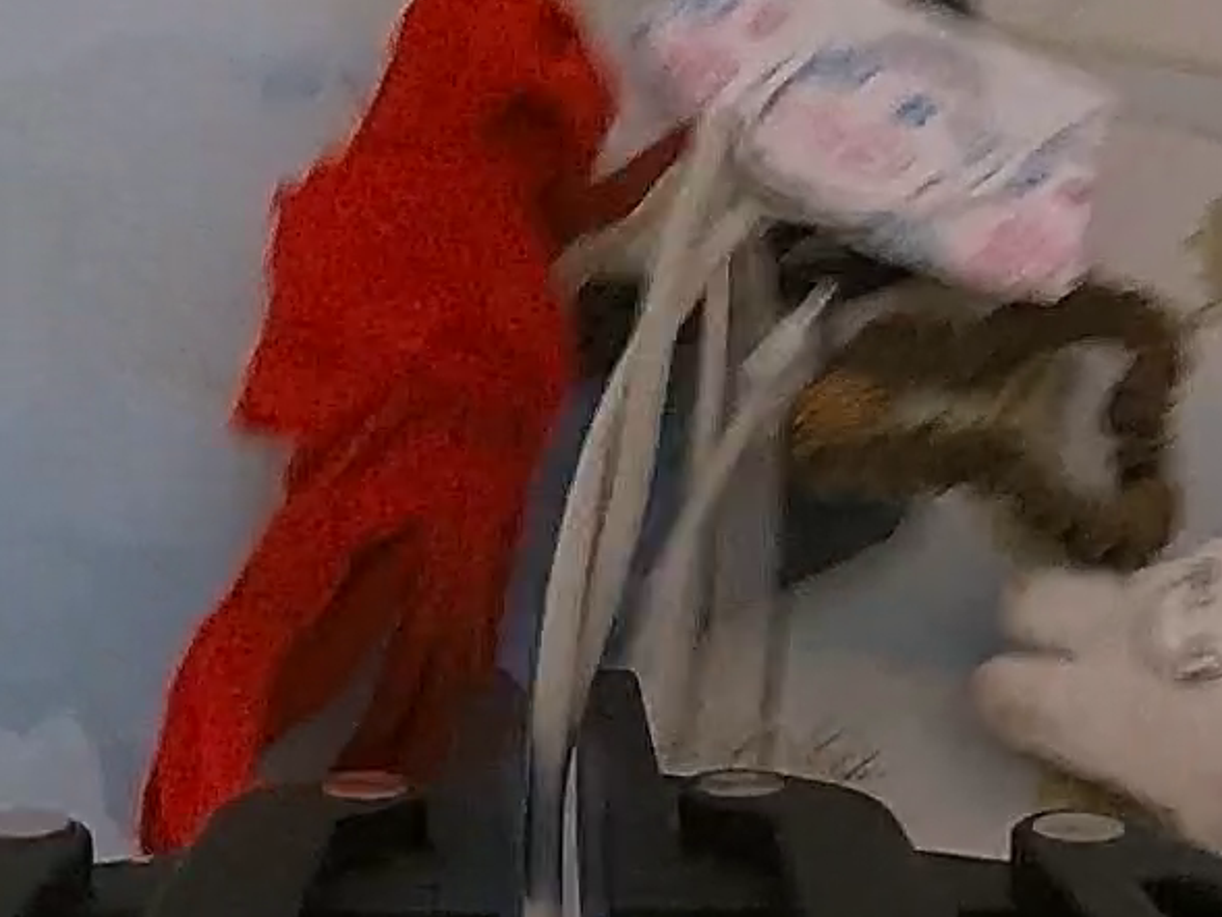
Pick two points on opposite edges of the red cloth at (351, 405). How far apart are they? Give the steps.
Actual size ≈ 4.5 cm
Edges: (247, 370), (536, 469)
Size in pixels = √((536 − 247)² + (469 − 370)²) = 305 px
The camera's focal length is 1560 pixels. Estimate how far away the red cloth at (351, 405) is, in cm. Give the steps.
Distance from the camera = focal length × actual size ÷ size in pixels = 1560 × 4.5 ÷ 305 = 23.0 cm
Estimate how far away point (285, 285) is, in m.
0.233
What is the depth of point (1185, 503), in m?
0.260
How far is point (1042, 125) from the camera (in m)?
0.299
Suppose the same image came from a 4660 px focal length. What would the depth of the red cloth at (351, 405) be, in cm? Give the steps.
Distance from the camera = focal length × actual size ÷ size in pixels = 4660 × 4.5 ÷ 305 = 68.8 cm
